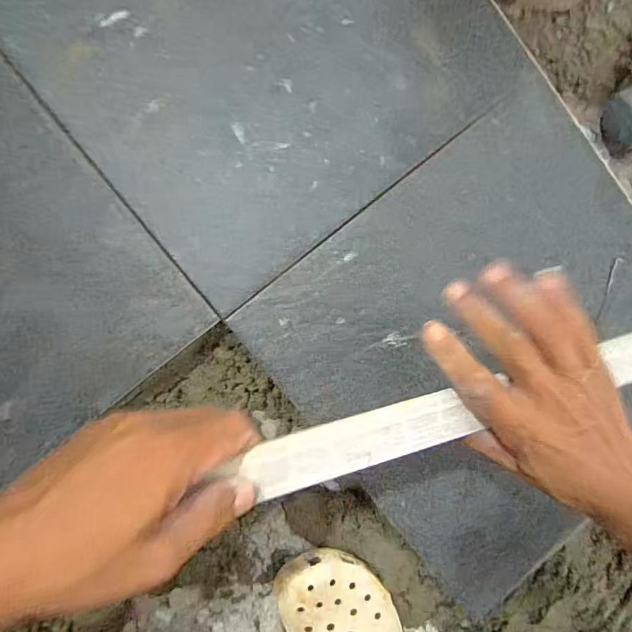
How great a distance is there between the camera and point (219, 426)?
0.230 metres

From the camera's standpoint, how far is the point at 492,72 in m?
0.437

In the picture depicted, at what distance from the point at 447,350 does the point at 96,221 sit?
13.21 inches

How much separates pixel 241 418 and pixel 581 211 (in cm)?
39.5

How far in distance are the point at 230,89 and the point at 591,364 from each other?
38.3 cm

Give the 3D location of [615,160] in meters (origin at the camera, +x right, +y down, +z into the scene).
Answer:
(0.362, -0.186, 0.518)

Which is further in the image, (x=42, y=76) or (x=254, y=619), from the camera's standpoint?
(x=254, y=619)

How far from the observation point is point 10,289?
42.3cm

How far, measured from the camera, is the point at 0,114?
1.380ft

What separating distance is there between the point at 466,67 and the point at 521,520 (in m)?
0.459

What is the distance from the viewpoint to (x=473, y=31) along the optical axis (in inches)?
17.23

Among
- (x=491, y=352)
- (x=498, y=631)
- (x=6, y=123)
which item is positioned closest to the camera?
(x=491, y=352)

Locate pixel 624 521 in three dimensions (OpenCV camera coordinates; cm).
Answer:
(19.4, 12.9, 25.8)

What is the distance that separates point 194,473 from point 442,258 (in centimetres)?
31.2

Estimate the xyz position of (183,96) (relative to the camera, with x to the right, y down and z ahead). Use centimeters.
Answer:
(-11.9, -20.0, 43.0)

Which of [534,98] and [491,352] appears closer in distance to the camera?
[491,352]

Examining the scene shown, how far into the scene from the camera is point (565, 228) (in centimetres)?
43.7

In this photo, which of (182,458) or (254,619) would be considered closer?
(182,458)

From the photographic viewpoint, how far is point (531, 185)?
0.436 m

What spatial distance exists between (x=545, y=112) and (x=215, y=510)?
1.519 feet

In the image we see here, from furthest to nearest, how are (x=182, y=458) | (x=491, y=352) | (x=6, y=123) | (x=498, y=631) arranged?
(x=498, y=631) > (x=6, y=123) > (x=491, y=352) > (x=182, y=458)

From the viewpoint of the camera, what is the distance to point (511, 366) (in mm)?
261

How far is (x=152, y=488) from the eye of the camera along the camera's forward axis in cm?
20.6
